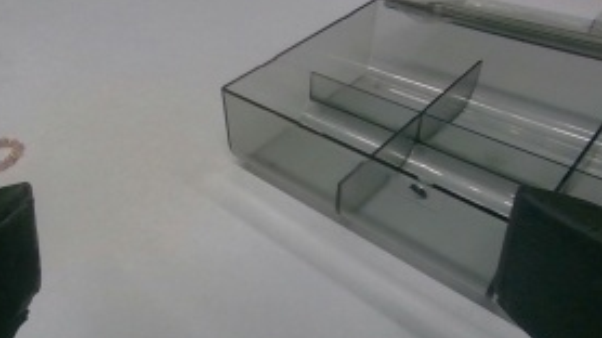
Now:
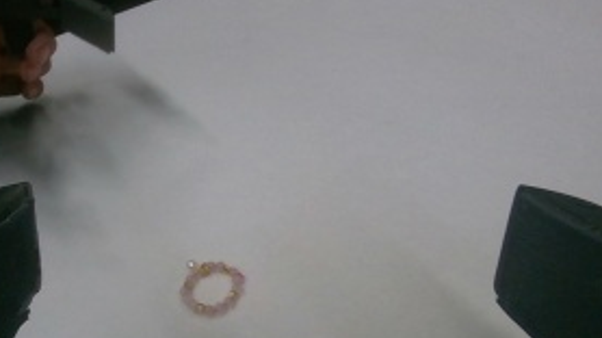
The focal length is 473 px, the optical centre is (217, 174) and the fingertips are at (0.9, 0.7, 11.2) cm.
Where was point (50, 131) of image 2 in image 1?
out of view
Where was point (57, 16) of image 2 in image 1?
out of view
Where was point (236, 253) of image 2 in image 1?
[21, 132]
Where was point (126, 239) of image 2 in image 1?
out of view
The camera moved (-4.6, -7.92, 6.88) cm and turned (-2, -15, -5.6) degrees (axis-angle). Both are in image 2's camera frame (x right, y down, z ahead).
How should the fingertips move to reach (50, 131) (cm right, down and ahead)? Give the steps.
In image 1: out of view, so can't triangulate
Depth ≈ 33.5 cm
Right of the camera = (x − centre x) × depth ÷ focal length = (50 − 217) × 33.5 ÷ 473 = -11.8 cm
Down from the camera = (y − centre y) × depth ÷ focal length = (131 − 174) × 33.5 ÷ 473 = -3.0 cm
From the fingertips = (right, down, depth) − fingertips = (-11.8, -3.0, 33.5) − (0.9, 0.7, 11.2) = (-12.7, -3.7, 22.3) cm
Would closing now pinch that exact spot? no
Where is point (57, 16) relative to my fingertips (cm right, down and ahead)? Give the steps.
In image 1: out of view, so can't triangulate
Depth ≈ 27.5 cm
Right of the camera ≈ -9.4 cm
Down from the camera ≈ -9.3 cm
From the fingertips = (right, down, depth) − fingertips = (-9.4, -9.3, 27.5) − (0.9, 0.7, 11.2) = (-10.3, -10.0, 16.3) cm
Would closing now pinch that exact spot? no
